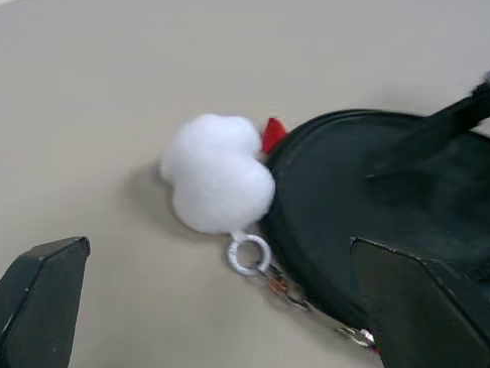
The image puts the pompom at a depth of 0.191 metres.
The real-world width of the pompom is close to 0.047 metres.
